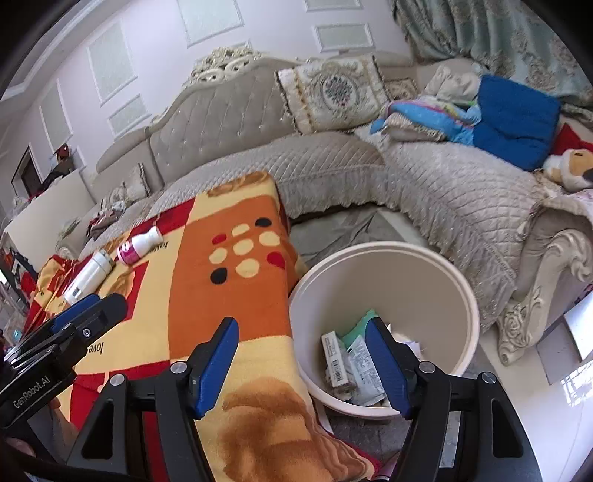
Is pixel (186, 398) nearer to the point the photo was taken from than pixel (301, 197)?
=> Yep.
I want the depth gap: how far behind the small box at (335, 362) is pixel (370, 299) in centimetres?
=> Roughly 6.9 cm.
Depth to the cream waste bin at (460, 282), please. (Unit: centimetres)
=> Roughly 25.8 cm.
